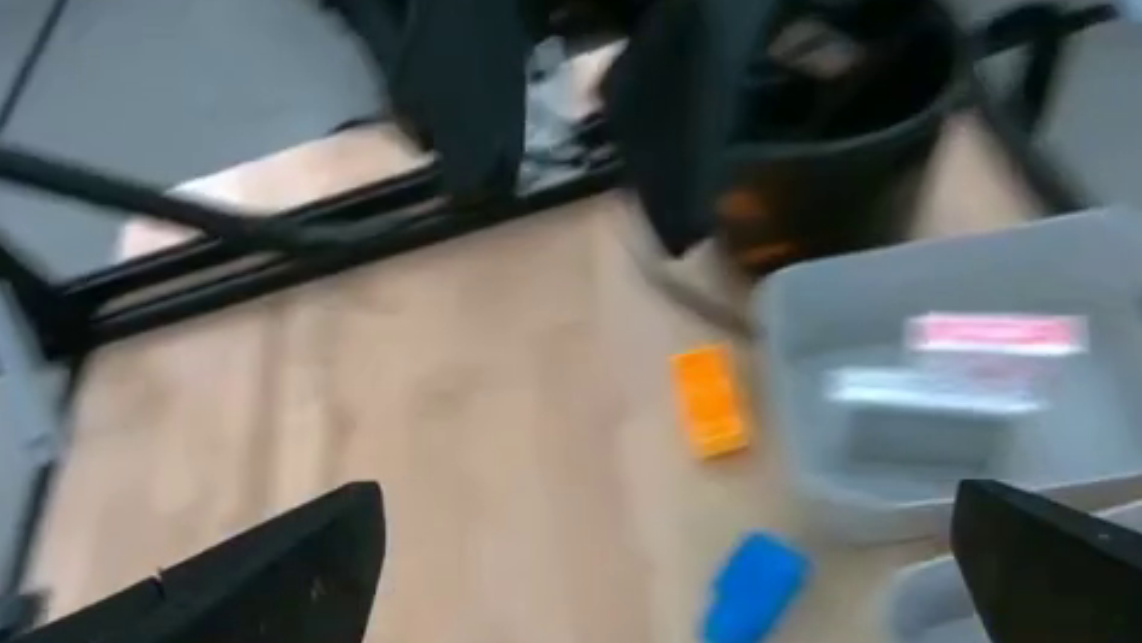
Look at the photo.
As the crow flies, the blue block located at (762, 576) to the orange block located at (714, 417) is 10.4 cm.
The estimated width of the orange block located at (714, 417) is 3.7 cm.
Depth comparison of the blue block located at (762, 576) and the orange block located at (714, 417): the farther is the orange block.
